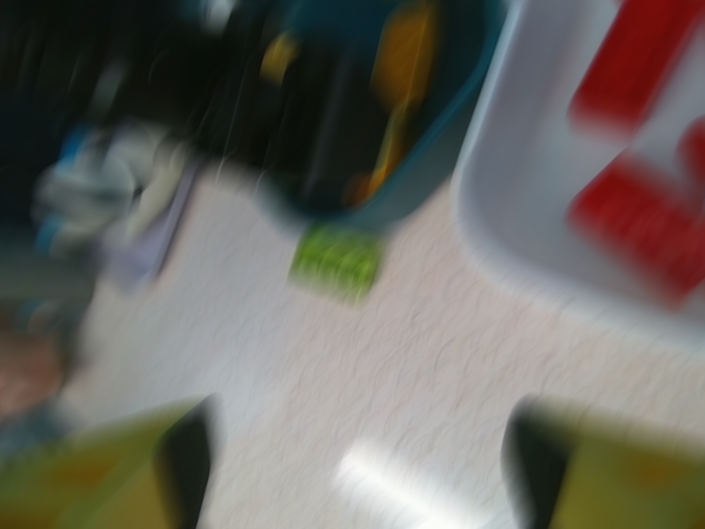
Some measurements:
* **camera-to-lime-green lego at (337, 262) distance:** 297 millimetres.
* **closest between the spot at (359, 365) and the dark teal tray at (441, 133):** The dark teal tray at (441, 133).
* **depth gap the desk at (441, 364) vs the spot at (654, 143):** 47 millimetres.
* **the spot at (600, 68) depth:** 207 millimetres.
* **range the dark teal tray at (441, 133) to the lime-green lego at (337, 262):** 121 millimetres.
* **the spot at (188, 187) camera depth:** 405 millimetres.
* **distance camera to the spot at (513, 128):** 223 millimetres.
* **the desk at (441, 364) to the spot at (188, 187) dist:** 288 millimetres.
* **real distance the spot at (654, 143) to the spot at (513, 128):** 67 millimetres.
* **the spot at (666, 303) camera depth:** 197 millimetres.
